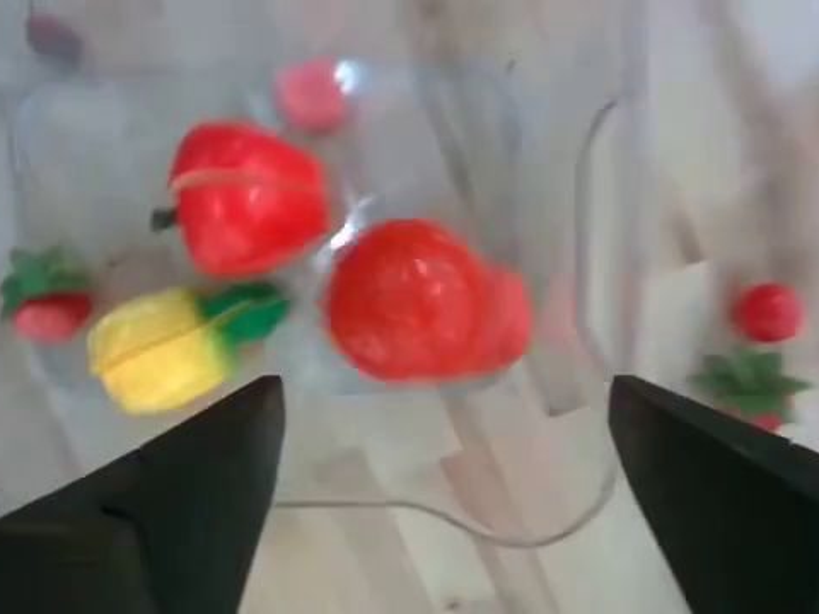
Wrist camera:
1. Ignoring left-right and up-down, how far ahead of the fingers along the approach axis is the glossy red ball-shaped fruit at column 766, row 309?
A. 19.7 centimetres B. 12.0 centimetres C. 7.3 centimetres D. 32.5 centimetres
B. 12.0 centimetres
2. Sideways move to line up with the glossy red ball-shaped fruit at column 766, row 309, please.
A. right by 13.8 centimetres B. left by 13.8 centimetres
A. right by 13.8 centimetres
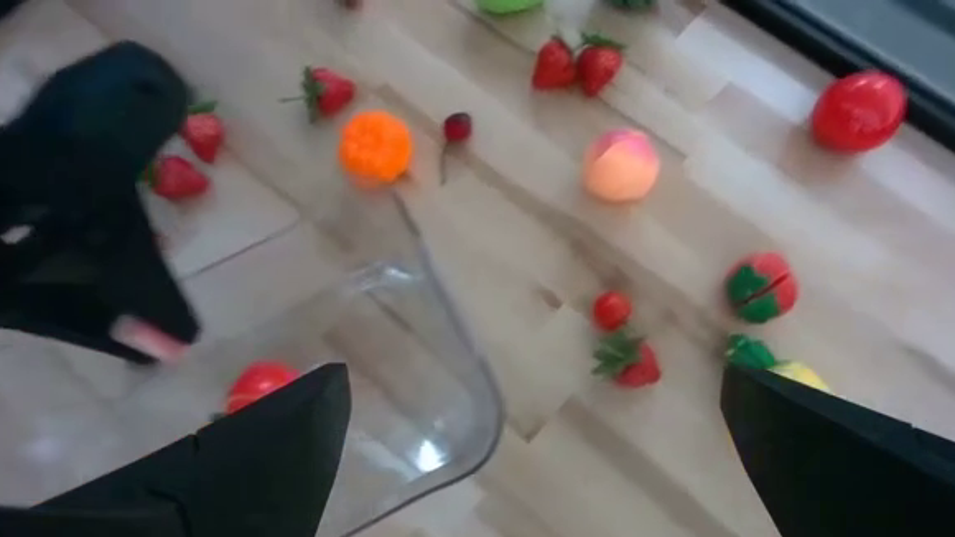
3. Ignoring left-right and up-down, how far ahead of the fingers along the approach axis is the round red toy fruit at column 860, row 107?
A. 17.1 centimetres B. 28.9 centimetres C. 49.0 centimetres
B. 28.9 centimetres
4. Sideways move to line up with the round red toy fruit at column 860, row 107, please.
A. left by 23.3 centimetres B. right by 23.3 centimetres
B. right by 23.3 centimetres
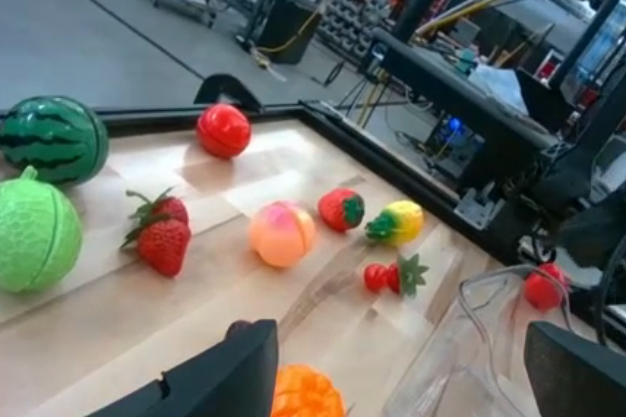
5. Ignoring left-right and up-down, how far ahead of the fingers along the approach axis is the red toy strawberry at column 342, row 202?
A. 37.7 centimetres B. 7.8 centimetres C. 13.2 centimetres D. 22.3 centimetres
A. 37.7 centimetres
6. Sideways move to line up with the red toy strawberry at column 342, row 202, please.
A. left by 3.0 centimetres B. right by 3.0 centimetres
A. left by 3.0 centimetres
